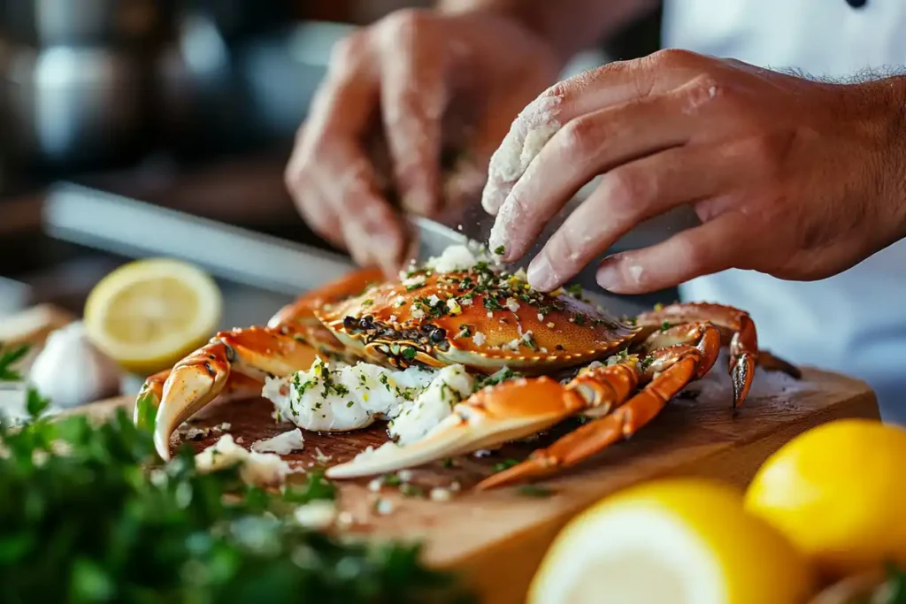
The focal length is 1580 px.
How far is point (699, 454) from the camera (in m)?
0.639
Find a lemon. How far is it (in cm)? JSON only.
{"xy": [153, 312], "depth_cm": 86.6}
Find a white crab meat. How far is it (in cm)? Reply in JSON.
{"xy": [369, 398], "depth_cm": 67.5}
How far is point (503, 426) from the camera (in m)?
0.600
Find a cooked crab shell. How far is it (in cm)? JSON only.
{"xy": [475, 324], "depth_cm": 67.0}
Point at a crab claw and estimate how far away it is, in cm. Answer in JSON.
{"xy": [497, 418], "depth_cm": 59.8}
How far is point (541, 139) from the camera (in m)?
0.631
